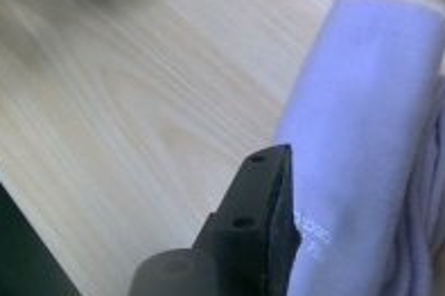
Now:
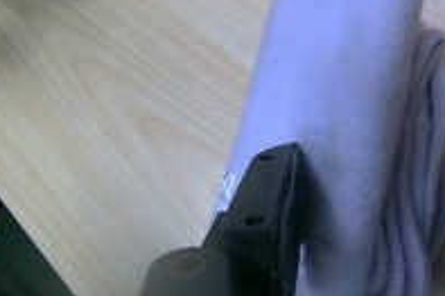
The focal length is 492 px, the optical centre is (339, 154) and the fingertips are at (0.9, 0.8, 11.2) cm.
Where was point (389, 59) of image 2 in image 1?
[419, 89]
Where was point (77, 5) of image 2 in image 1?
[113, 22]
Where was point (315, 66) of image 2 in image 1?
[352, 91]
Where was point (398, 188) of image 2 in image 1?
[409, 198]
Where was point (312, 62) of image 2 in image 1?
[350, 87]
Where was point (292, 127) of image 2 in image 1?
[324, 138]
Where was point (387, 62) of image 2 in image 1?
[417, 91]
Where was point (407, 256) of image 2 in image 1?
[414, 255]
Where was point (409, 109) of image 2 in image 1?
[423, 135]
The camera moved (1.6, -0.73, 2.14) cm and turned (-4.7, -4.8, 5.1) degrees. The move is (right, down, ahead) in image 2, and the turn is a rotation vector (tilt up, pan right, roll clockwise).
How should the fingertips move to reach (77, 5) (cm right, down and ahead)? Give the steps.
In image 1: (113, 22)
Lens distortion: small
With the camera's turn undone = (113, 22) rotated by (4.7, 4.8, -5.1) degrees = (144, 2)
Parallax in x = 144 - 77 = 67 px
Pixels from centre = 144 - 339 = -195 px
Depth = (focal length × move right - pixels from centre × move ahead) / parallax = (492 × 1.6 - (-195) × 2.14) / 67 = (787.2 - (-417.3)) / 67 = 1204.5 / 67 = 18.0 cm
Right of the camera = (x - centre x) × depth / focal length = (77 - 339) × 18.0 / 492 = -9.6 cm
Down from the camera = (y - centre y) × depth / focal length = (5 - 154) × 18.0 / 492 = -5.5 cm
Offset = (right, down, depth) - fingertips = (-9.6, -5.5, 18.0) - (0.9, 0.8, 11.2) = (-10.5, -6.3, 6.8) cm
Between the fingers? no
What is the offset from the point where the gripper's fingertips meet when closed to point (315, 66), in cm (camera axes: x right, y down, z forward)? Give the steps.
In image 1: (352, 91)
Lens distortion: small
With the camera's turn undone = (352, 91) rotated by (4.7, 4.8, -5.1) degrees = (386, 46)
Parallax in x = 386 - 315 = 71 px
Pixels from centre = 386 - 339 = 47 px
Depth = (focal length × move right - pixels from centre × move ahead) / parallax = (492 × 1.6 - 47 × 2.14) / 71 = (787.2 - 100.58) / 71 = 686.62 / 71 = 9.7 cm
Right of the camera = (x - centre x) × depth / focal length = (315 - 339) × 9.7 / 492 = -0.5 cm
Down from the camera = (y - centre y) × depth / focal length = (66 - 154) × 9.7 / 492 = -1.7 cm
Offset = (right, down, depth) - fingertips = (-0.5, -1.7, 9.7) - (0.9, 0.8, 11.2) = (-1.4, -2.5, -1.5) cm
Between the fingers? no
